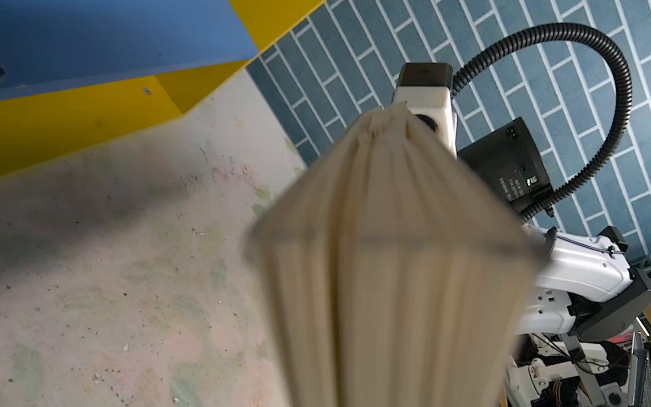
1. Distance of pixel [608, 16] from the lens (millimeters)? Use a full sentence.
The distance from the camera to pixel [608, 16] is 571 mm.
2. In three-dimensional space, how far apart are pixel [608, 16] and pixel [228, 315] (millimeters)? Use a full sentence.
Going straight from pixel [608, 16] to pixel [228, 315] covers 701 mm.
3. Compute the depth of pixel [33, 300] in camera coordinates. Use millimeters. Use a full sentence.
The distance from the camera to pixel [33, 300] is 321 mm.
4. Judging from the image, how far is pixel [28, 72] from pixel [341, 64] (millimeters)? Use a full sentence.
The straight-line distance between pixel [28, 72] and pixel [341, 64] is 573 mm.
